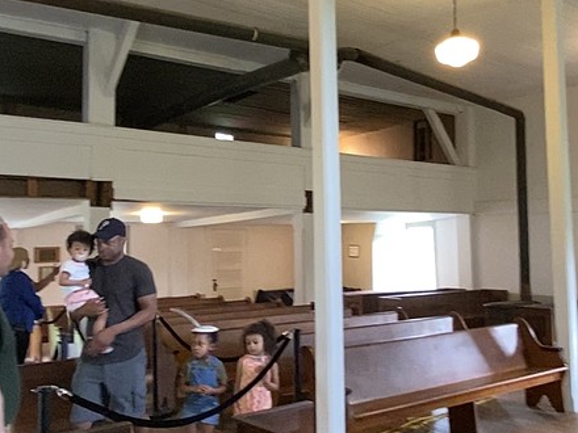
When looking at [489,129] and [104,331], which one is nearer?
[104,331]

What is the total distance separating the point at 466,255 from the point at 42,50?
7.28m

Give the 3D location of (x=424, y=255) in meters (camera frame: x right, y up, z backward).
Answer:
(2.57, -0.73, -12.97)

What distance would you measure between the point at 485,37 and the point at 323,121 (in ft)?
13.6

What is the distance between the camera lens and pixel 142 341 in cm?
416

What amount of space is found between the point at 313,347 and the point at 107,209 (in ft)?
10.6

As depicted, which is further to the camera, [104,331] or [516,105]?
[516,105]

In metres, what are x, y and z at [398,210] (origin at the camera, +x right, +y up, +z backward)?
(1.65, 0.09, -10.30)

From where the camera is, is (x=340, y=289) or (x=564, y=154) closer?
(x=340, y=289)

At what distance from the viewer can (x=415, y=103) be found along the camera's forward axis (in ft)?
36.0

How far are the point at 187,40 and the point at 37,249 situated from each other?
5.45m

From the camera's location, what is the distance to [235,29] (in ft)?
21.9

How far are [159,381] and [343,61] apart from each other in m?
3.96

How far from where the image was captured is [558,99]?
21.3 ft

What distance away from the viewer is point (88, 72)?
7.47 m

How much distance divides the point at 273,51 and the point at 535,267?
216 inches

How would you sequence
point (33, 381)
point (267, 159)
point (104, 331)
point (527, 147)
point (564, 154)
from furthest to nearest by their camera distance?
1. point (527, 147)
2. point (267, 159)
3. point (564, 154)
4. point (33, 381)
5. point (104, 331)

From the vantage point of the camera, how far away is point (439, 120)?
1146 cm

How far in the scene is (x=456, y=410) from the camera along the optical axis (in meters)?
5.43

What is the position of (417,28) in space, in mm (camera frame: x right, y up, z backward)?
(1416, 2083, -7534)

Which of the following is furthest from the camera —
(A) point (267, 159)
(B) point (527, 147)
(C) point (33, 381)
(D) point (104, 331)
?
(B) point (527, 147)

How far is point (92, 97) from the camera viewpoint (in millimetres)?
7432

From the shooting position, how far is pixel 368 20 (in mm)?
7290
